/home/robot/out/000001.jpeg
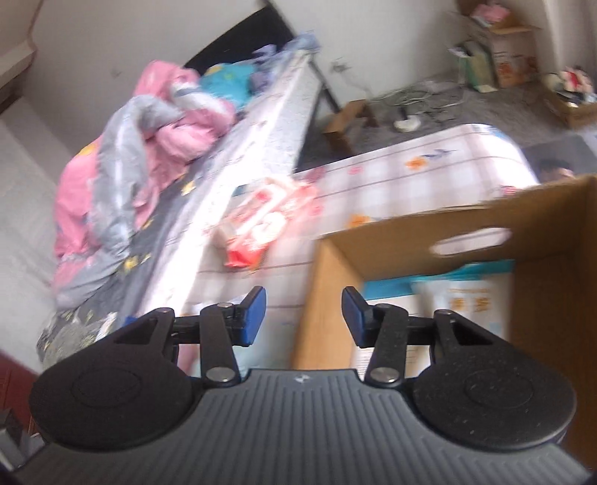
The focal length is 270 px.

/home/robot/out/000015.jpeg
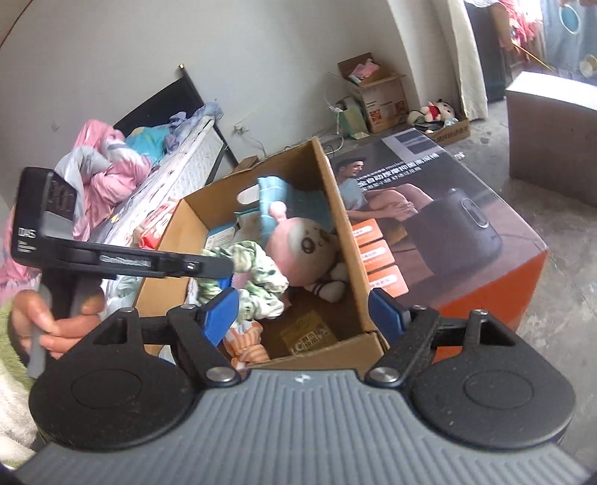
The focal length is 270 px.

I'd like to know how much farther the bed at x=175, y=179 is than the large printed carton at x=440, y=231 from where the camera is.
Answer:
753 millimeters
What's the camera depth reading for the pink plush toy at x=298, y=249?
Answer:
335 millimeters
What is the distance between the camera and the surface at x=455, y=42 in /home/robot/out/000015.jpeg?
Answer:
1088 millimeters
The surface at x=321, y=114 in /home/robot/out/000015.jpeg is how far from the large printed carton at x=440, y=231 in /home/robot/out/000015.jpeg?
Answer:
1826 millimeters
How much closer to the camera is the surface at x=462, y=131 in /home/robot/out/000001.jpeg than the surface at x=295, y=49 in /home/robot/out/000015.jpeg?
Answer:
1314 millimeters
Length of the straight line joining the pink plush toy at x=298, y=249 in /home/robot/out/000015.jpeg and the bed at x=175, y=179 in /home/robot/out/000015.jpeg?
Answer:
1050 millimeters
